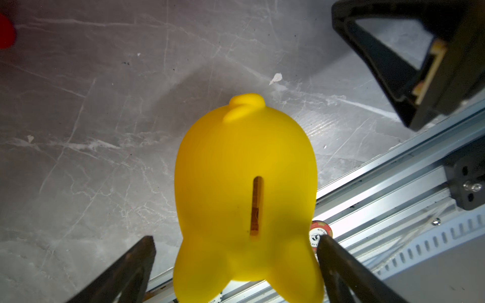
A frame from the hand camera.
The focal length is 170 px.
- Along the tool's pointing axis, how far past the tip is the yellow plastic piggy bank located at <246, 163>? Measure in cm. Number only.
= 1.2
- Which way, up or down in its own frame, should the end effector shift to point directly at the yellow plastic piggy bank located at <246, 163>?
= up
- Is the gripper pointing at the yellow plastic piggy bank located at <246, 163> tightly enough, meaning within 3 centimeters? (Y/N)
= N.
